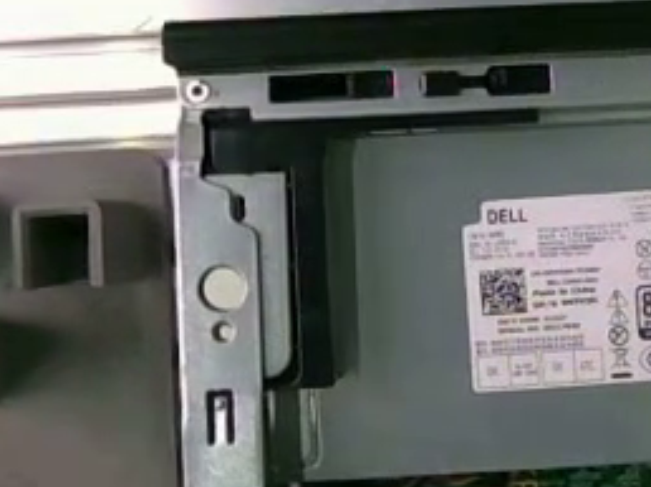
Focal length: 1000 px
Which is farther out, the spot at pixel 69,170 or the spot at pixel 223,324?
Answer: The spot at pixel 69,170
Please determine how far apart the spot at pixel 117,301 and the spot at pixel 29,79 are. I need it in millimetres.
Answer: About 92 mm
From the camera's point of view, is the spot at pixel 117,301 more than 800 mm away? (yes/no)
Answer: No
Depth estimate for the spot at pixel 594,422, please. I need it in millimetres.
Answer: About 218 mm
